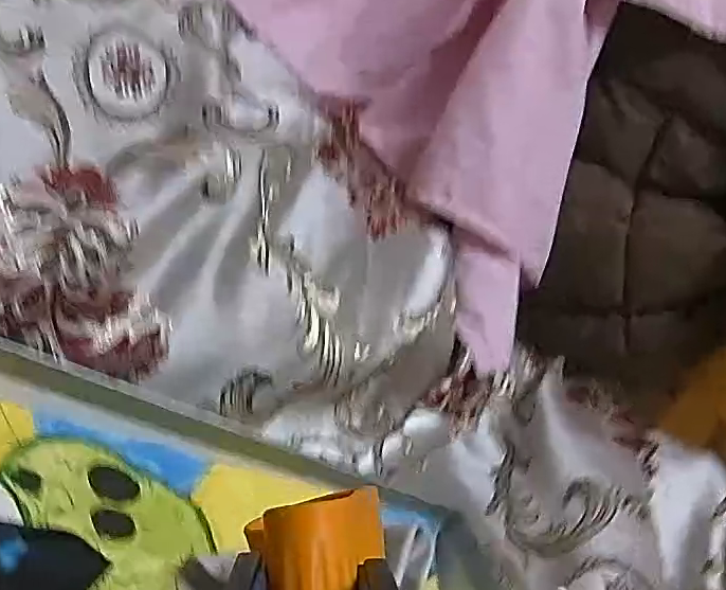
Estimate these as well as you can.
What's the camera's distance to the spot at pixel <487, 501>? I need it in mm. Tell me briefly.
Answer: Roughly 534 millimeters from the viewpoint.
What's the camera's distance to the spot at pixel <198, 298>? I need it in mm. Tell me briefly.
Answer: Roughly 408 millimeters from the viewpoint.
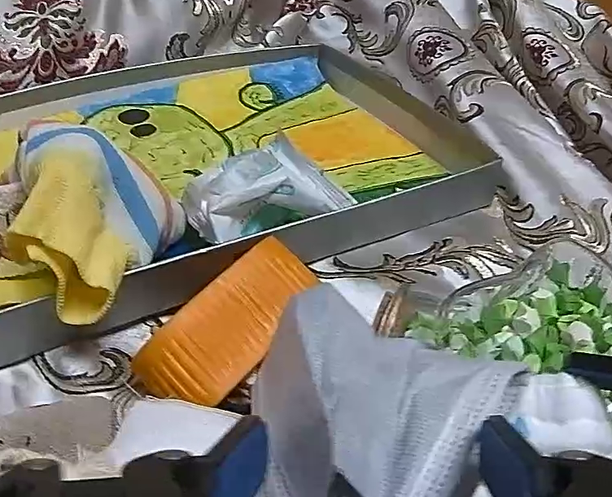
What's the camera's distance to the spot at pixel <378, 17>? I need it in mm. Tell me briefly.
Answer: Roughly 624 millimeters from the viewpoint.
What's the camera's distance to the spot at pixel <547, 259>? I need it in mm. Tell me briefly.
Answer: Roughly 293 millimeters from the viewpoint.
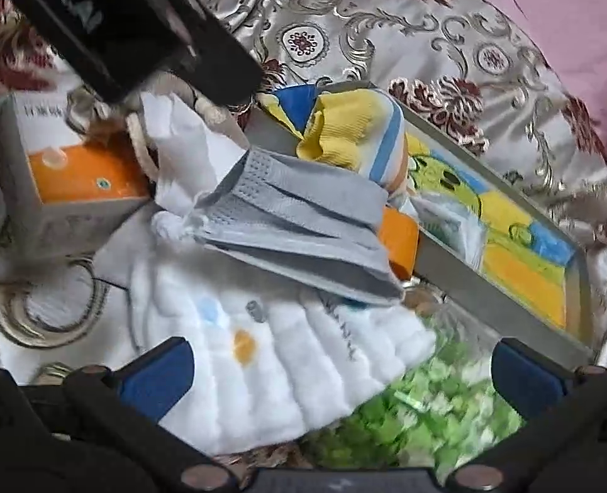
What's the camera's distance to the spot at pixel <224, 327>? I need it in mm. Tell me briefly.
Answer: Roughly 190 millimeters from the viewpoint.
What's the camera's distance to the spot at pixel <423, 158>? I need it in mm. Tell me briefly.
Answer: Roughly 545 millimeters from the viewpoint.
